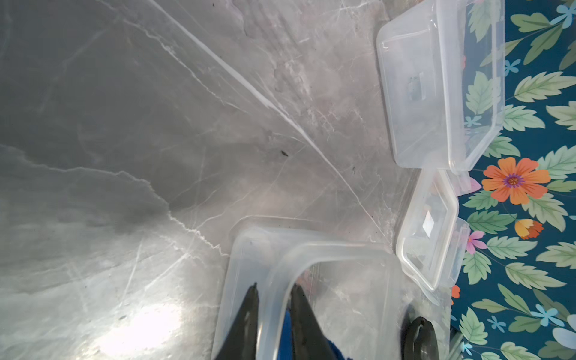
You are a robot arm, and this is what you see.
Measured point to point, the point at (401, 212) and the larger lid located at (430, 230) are ten centimetres apart.
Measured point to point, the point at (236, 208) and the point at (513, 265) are sixty-one centimetres apart.
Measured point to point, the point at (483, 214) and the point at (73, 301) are sixty-seven centimetres apart.
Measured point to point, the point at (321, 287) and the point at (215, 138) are seventeen centimetres apart.
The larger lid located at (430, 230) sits thirty-four centimetres from the camera.
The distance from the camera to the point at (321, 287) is twenty centimetres.
